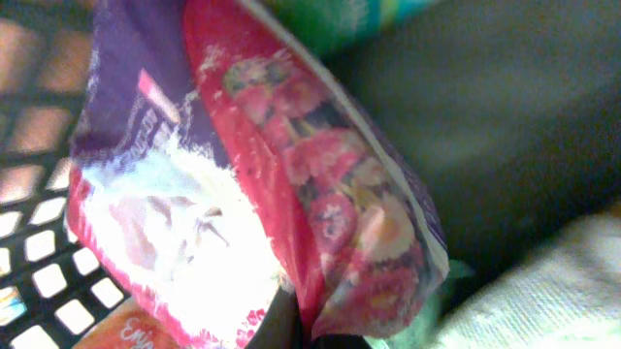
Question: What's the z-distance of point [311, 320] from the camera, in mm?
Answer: In this image, the depth of point [311, 320] is roughly 67 mm.

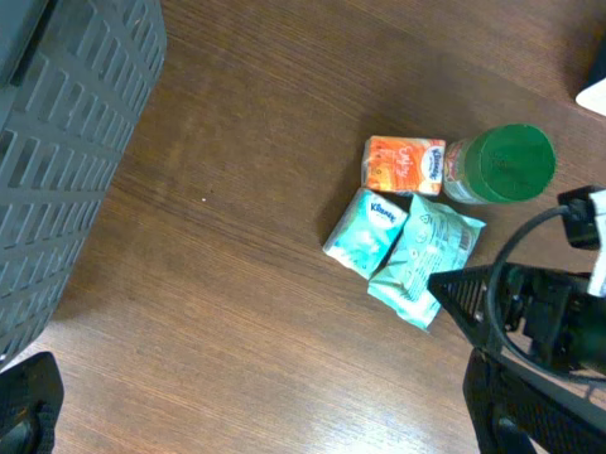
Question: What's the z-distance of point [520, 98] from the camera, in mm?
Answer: In this image, the depth of point [520, 98] is roughly 444 mm.

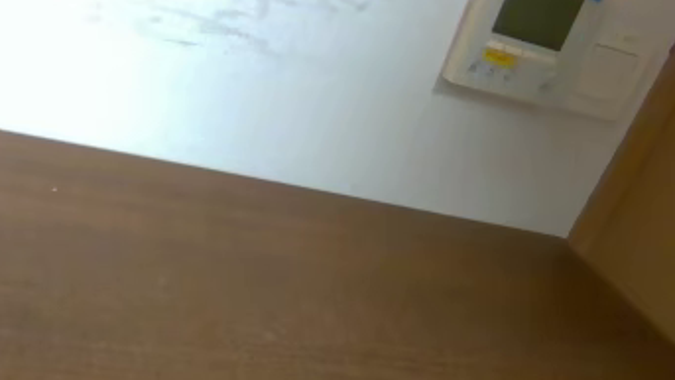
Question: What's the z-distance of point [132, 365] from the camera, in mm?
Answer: In this image, the depth of point [132, 365] is roughly 346 mm.

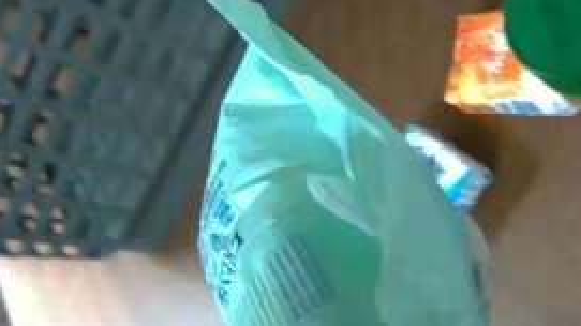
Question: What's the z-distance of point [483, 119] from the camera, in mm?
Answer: In this image, the depth of point [483, 119] is roughly 388 mm.

